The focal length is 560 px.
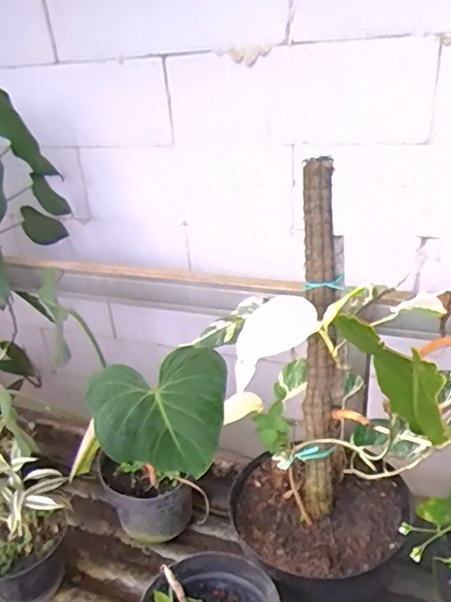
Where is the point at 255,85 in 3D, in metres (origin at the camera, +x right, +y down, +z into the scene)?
(0.067, -0.482, 1.329)

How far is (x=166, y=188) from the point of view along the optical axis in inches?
64.41

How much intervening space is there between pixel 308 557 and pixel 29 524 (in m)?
0.471

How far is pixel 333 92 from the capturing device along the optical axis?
128.9 cm

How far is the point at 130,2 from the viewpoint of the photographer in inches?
52.34

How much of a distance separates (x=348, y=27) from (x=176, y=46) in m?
0.390

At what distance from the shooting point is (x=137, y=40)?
1.376 meters

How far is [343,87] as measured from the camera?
1278 mm

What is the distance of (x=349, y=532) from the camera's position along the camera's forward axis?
821mm

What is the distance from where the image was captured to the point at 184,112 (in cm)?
142.5

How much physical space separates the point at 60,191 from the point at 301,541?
1.197 metres

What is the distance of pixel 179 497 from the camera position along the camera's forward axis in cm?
93.8

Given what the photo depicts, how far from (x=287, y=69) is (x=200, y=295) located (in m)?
0.554

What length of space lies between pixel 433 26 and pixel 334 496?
92.4 cm

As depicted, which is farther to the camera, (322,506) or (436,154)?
(436,154)

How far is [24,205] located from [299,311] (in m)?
1.120

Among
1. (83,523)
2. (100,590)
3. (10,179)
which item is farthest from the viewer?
(10,179)

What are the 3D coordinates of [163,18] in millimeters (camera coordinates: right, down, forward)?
(-143, -633, 1336)

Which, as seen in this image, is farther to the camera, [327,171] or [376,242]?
[376,242]

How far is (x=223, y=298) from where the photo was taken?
1130mm

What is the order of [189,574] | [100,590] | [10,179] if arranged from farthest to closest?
1. [10,179]
2. [100,590]
3. [189,574]

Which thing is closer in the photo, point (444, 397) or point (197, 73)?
point (444, 397)

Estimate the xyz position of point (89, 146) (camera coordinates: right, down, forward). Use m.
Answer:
(-0.376, -0.417, 1.577)
